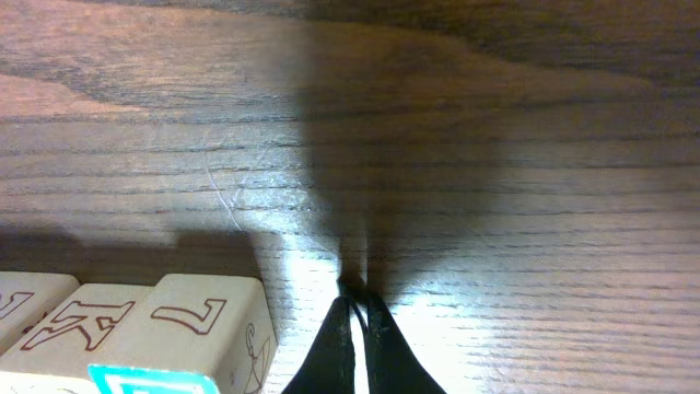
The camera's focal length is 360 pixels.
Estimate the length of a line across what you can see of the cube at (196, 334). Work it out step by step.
Real size ≈ 3.9 cm
Opposite edges: (114, 334), (273, 334)
Size in the image = 273 - 114 = 159 px
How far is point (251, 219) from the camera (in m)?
0.09
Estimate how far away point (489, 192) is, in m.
0.08
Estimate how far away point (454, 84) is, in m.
0.07
